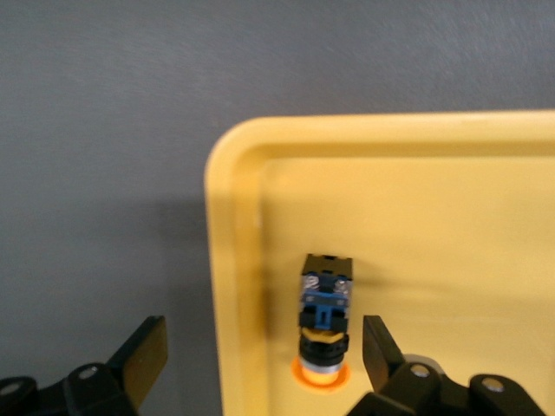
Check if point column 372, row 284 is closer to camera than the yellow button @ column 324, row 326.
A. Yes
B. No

B.

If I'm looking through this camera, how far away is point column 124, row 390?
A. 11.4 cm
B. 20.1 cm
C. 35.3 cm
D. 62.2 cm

A.

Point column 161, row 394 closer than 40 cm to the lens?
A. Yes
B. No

A.

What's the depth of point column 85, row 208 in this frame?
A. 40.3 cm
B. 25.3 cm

B.

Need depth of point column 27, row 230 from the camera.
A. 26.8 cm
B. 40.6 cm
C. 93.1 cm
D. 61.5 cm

A.

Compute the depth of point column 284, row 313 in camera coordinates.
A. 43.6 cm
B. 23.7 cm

B.

